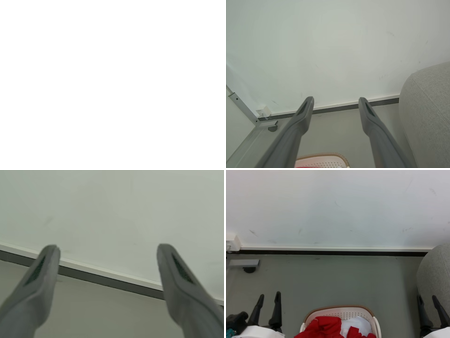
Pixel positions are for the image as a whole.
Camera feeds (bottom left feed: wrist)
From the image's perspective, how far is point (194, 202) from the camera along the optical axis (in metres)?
0.705

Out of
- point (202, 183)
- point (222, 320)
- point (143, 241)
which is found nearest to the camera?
point (222, 320)

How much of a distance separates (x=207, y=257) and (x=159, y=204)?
0.263 meters

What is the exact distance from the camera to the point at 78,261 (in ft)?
2.681

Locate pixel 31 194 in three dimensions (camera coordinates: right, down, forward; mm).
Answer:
(-230, -171, 676)

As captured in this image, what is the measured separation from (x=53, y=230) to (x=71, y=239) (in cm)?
6.5

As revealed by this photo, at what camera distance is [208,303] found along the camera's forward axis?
0.246 feet

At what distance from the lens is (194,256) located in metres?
0.816

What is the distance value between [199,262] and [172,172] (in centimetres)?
33.4

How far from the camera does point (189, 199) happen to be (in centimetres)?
69.9

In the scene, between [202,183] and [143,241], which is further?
[143,241]

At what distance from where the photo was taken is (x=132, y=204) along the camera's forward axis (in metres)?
0.704

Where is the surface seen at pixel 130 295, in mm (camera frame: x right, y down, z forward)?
(67, 147, 885)

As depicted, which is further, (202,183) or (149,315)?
(149,315)

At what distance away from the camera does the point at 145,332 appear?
0.780 m

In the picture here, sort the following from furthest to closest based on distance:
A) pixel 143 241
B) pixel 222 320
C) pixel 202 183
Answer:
1. pixel 143 241
2. pixel 202 183
3. pixel 222 320

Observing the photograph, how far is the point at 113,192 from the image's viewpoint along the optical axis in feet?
2.231

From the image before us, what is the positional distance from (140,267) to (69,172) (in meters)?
0.393

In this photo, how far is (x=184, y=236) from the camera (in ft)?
2.530

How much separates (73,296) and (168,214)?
15.60 inches

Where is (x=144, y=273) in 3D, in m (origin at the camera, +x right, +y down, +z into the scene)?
(0.113, 0.068, 0.855)
